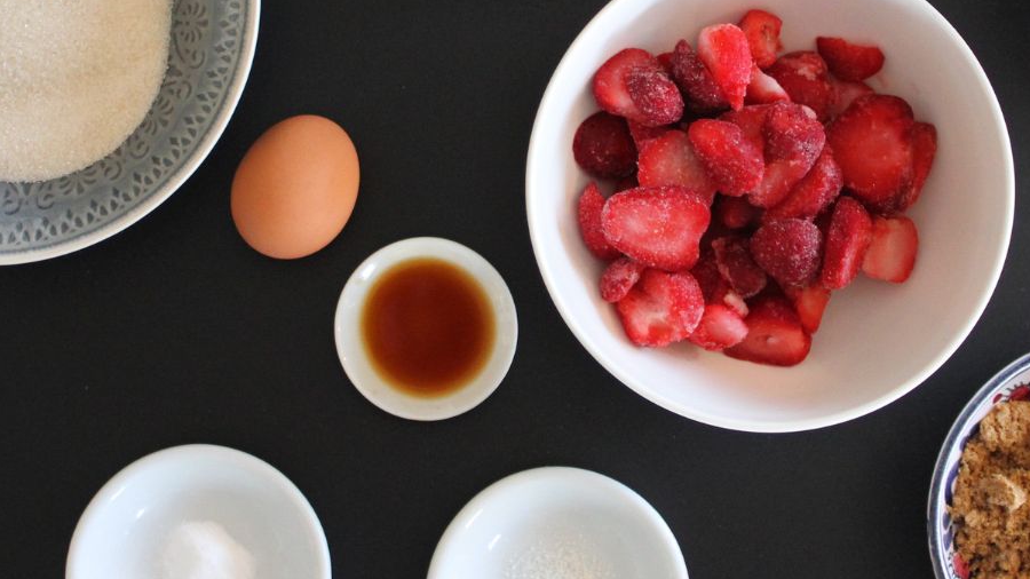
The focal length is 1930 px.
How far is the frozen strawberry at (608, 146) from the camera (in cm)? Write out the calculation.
Opposite edges: (603, 111), (603, 180)
Real span: about 2.6 cm
Span in pixels = 180 - 111 = 69 px
Distance from the camera = focal length * real span / span in pixels = 1930 * 2.6 / 69 = 72.7 cm
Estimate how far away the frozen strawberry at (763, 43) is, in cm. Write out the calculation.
Opposite edges: (760, 9), (760, 69)
Real span: about 2.2 cm
Span in pixels = 69 - 9 = 60 px
Distance from the camera = focal length * real span / span in pixels = 1930 * 2.2 / 60 = 70.8 cm
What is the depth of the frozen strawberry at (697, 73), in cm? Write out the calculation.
Opposite edges: (675, 44), (715, 114)
Real span: about 2.9 cm
Span in pixels = sqrt((715 - 675)^2 + (114 - 44)^2) = 81 px
Distance from the camera = focal length * real span / span in pixels = 1930 * 2.9 / 81 = 69.1 cm
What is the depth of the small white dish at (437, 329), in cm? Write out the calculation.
Opposite edges: (333, 329), (518, 329)
Real span: about 7.2 cm
Span in pixels = 518 - 333 = 185 px
Distance from the camera = focal length * real span / span in pixels = 1930 * 7.2 / 185 = 75.1 cm
